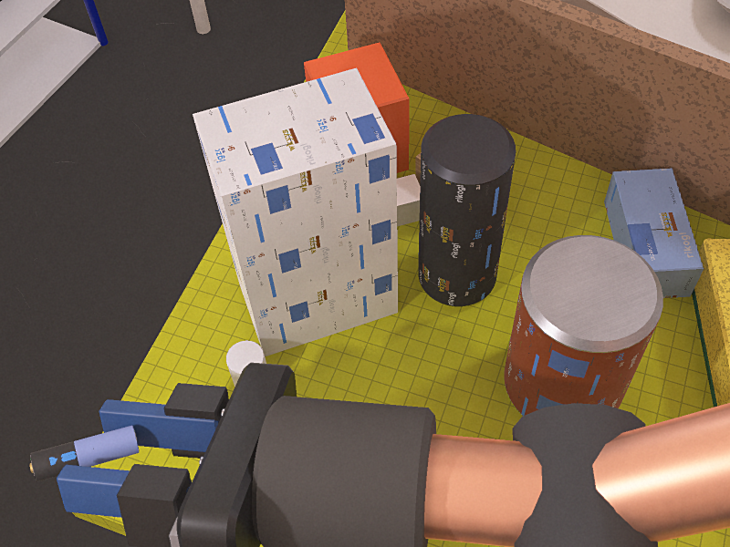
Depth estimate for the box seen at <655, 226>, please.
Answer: Along the camera's viewing axis, the box seen at <655, 226> is 58.8 cm out.
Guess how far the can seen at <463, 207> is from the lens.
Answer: Measured from the camera, the can seen at <463, 207> is 50.7 cm away.
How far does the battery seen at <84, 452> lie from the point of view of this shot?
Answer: The scene depth at the battery seen at <84, 452> is 44.0 cm.
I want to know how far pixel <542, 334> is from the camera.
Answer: The estimated depth of pixel <542, 334> from the camera is 46.8 cm.
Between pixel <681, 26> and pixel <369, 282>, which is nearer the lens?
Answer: Measured from the camera, the closer of pixel <369, 282> and pixel <681, 26> is pixel <369, 282>.
